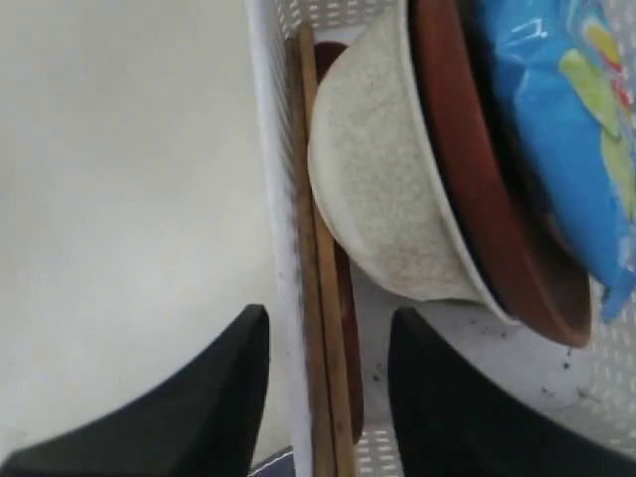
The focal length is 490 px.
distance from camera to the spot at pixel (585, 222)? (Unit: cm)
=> That's 10.8 centimetres.
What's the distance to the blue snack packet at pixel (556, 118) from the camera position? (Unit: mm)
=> 104 millimetres, roughly.
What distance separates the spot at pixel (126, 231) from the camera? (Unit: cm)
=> It's about 24.2 centimetres away.
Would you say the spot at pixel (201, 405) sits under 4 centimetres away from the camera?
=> No.
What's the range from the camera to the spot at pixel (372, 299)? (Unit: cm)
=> It's about 23.7 centimetres away.
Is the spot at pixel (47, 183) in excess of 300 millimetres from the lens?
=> No.
